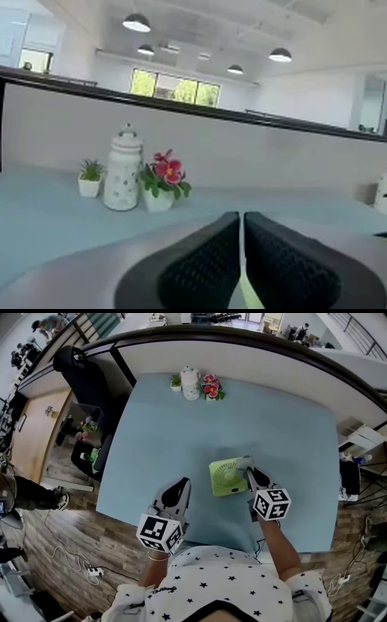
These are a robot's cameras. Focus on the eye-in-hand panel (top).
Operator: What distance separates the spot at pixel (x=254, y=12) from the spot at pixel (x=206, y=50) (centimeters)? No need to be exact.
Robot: 180 cm
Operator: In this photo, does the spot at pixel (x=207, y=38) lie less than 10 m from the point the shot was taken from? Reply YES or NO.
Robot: YES
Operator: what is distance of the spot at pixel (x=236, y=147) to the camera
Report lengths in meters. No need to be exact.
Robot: 0.73 m
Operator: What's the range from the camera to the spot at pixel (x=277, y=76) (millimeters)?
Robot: 5491 mm
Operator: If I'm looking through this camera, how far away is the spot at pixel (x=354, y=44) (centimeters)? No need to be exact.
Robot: 333 cm
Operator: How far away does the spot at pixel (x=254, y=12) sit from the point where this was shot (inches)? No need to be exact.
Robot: 168 in
